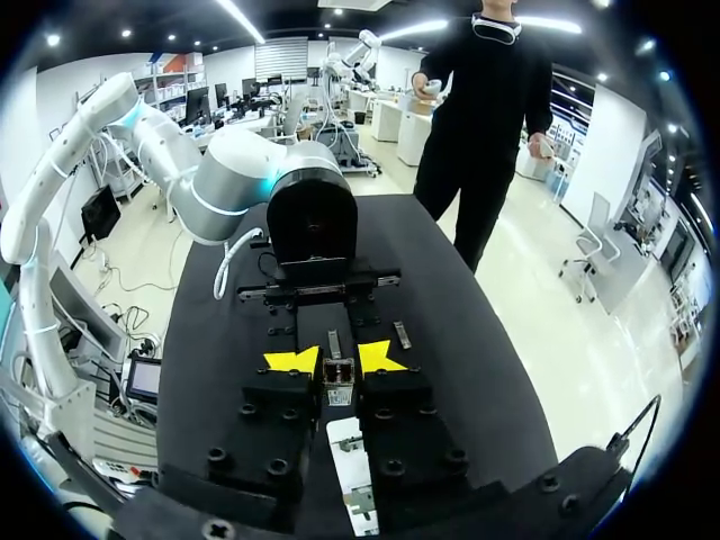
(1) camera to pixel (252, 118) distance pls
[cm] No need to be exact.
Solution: about 167 cm
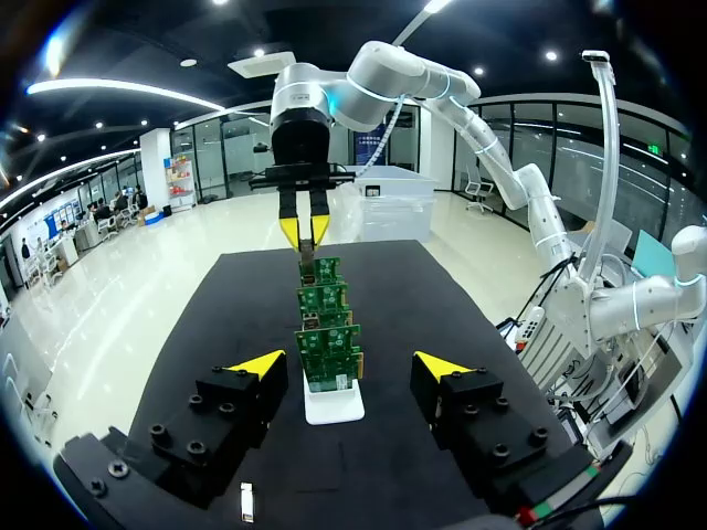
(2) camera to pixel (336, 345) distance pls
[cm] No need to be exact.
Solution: about 23 cm
